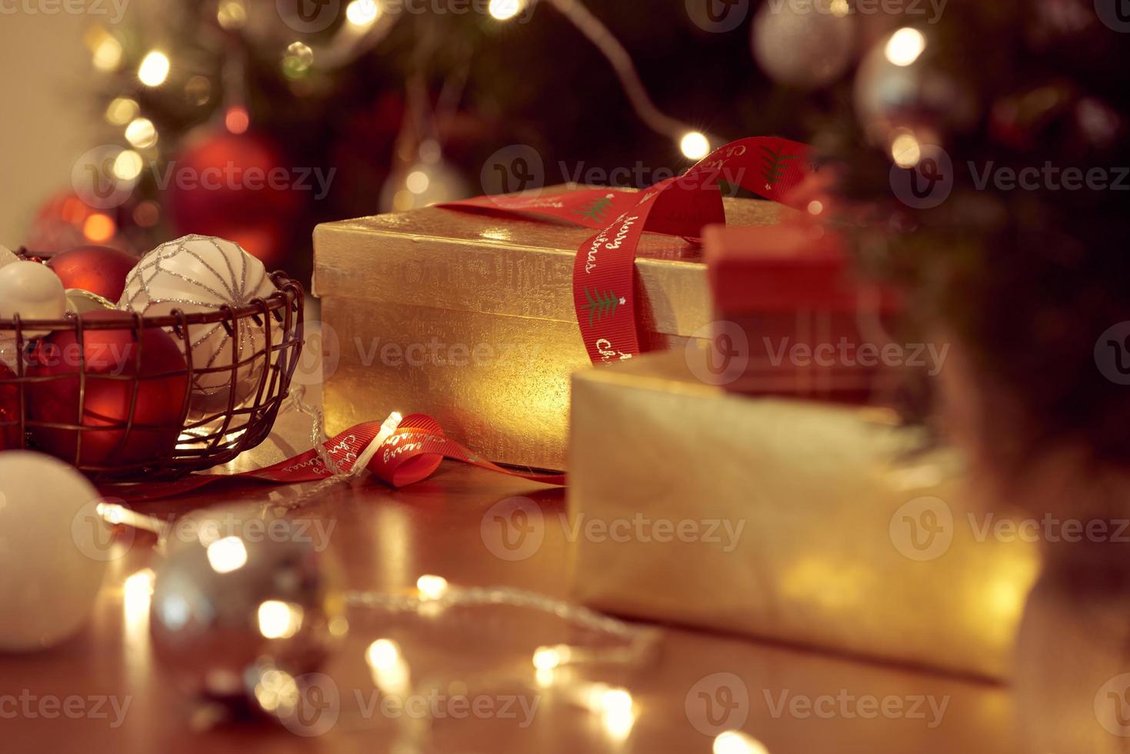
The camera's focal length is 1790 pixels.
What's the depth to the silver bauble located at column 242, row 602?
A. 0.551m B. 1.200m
A
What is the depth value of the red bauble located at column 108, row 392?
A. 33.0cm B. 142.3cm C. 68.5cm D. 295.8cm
C
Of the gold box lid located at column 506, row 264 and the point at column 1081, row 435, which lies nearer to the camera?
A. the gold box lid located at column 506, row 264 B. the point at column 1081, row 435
B
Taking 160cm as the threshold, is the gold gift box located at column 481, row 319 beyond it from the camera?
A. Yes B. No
B
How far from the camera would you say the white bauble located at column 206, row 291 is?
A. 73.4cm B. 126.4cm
A
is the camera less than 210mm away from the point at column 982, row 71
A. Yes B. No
B
